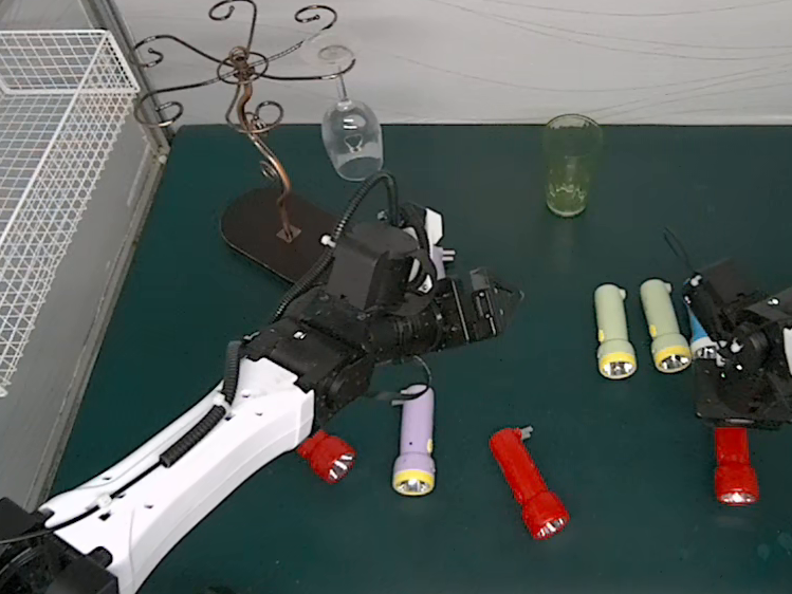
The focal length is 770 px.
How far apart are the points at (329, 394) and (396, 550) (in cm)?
35.3
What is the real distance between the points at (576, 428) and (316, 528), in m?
0.31
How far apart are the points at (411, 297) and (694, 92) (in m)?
0.68
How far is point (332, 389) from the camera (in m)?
0.59
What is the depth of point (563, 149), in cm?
107.2
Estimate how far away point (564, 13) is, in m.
1.12
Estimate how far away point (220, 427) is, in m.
0.51
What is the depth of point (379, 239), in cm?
64.8
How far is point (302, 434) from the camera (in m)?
0.57
